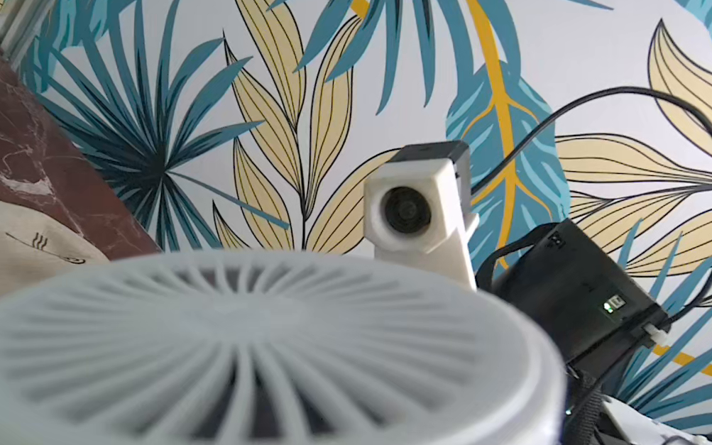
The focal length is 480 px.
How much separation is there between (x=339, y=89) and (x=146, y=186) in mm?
305

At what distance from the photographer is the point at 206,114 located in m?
0.649

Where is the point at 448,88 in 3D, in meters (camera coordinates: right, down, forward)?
(0.098, -0.141, 0.625)

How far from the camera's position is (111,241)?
0.543 meters

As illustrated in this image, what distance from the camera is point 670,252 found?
0.658 m

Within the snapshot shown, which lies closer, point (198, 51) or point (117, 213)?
point (117, 213)

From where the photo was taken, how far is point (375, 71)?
0.626 meters

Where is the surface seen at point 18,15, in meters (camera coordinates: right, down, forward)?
(-0.458, -0.268, 0.611)

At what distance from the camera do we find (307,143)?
2.130ft

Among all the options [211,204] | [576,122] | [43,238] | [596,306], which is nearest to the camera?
[596,306]

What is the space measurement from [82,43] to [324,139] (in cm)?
36.0

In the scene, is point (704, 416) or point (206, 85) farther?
point (704, 416)

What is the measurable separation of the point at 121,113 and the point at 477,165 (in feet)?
1.583

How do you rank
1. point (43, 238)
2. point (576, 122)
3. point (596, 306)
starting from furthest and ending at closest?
point (576, 122) → point (43, 238) → point (596, 306)

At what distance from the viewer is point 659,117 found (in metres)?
0.622

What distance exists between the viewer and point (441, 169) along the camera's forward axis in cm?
20.7

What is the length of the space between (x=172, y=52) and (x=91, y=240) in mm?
266

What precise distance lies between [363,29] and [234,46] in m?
0.161

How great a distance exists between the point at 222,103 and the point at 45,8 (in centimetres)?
27.7

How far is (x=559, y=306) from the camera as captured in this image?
0.274 meters

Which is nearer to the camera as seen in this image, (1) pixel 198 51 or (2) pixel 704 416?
(1) pixel 198 51

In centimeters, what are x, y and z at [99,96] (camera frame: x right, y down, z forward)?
(-36.8, -17.1, 65.4)

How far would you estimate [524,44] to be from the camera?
61.2cm
